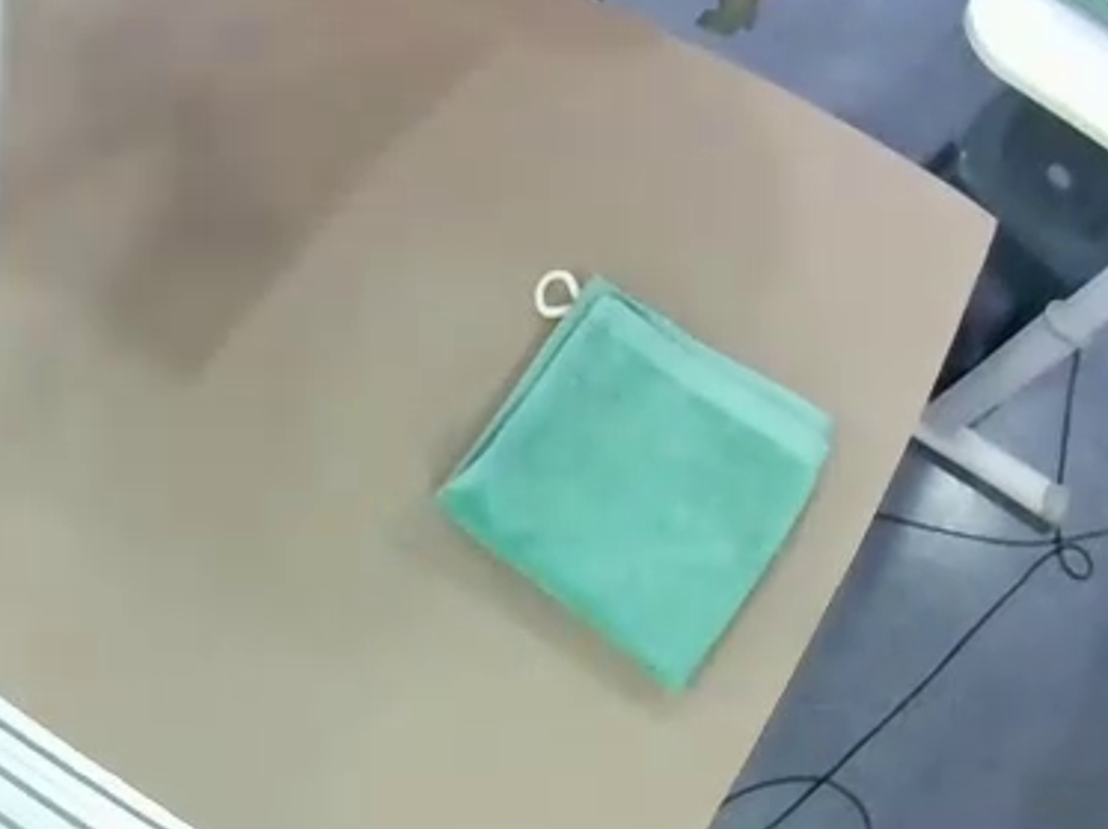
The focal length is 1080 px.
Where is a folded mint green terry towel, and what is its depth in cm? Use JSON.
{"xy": [640, 482], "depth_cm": 58.6}
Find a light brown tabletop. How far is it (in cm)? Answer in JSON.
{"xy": [197, 476], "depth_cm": 63.0}
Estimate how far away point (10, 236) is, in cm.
66.5
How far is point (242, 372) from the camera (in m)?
0.639
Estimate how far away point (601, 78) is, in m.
0.659
